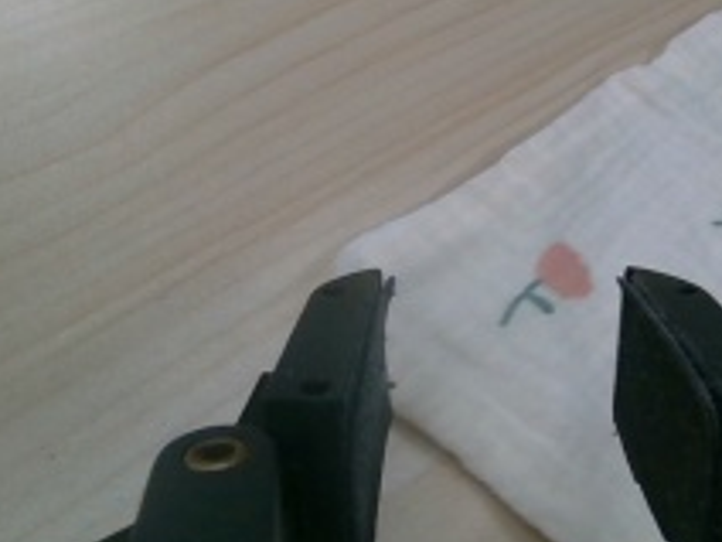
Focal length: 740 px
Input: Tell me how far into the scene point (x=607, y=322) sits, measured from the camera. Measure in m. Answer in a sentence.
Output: It's roughly 0.169 metres from the lens.
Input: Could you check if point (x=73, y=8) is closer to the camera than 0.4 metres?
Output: yes
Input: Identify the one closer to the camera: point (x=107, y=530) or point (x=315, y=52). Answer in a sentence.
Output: I'd say point (x=107, y=530).
